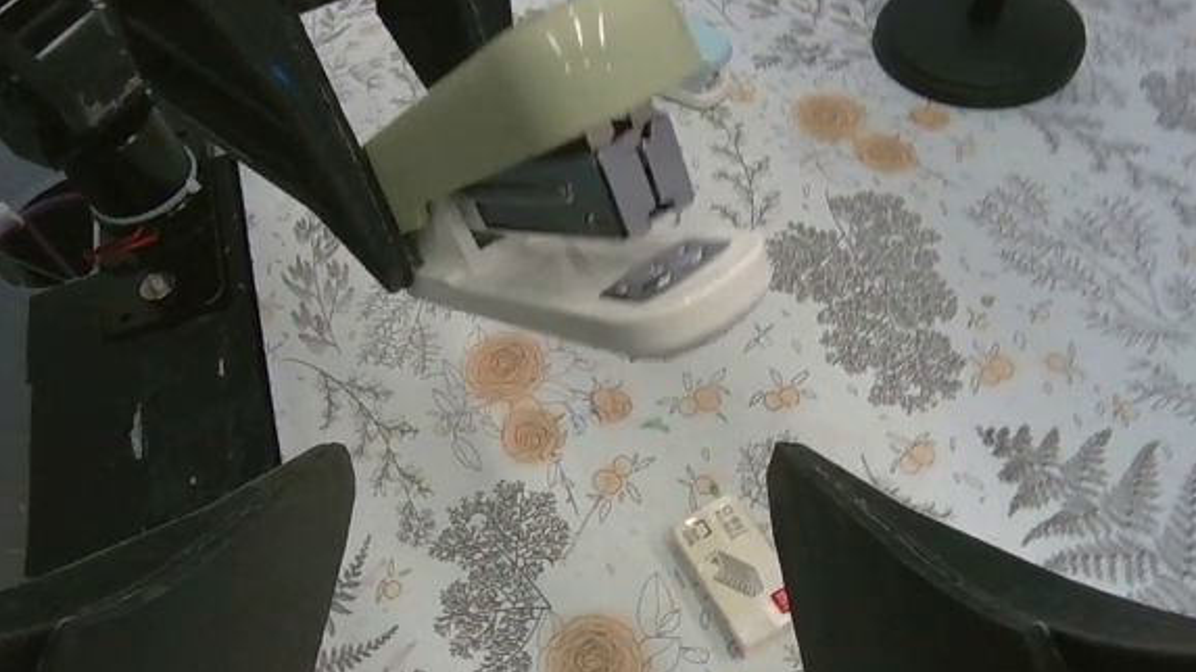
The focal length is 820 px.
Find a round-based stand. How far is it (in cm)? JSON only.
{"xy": [952, 59], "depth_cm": 45.6}
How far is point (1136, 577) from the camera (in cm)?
31.1
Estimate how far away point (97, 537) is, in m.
0.375
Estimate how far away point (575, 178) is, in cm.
12.1
